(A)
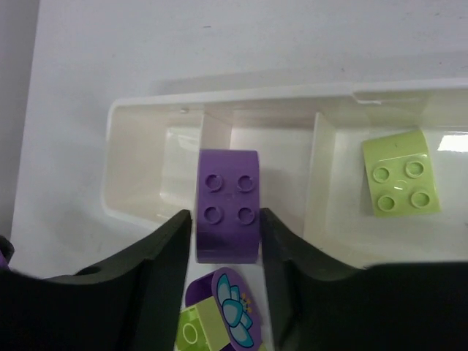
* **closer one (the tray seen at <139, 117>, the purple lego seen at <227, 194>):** purple lego
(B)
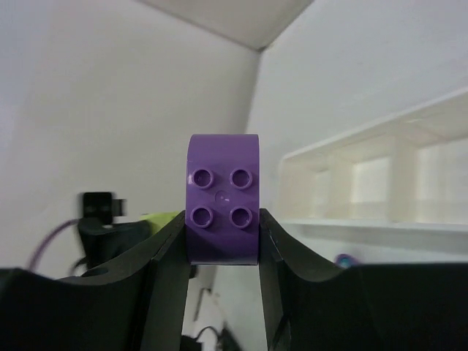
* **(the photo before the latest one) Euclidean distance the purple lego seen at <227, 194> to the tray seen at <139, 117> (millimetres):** 156
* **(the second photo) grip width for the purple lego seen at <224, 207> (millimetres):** 31
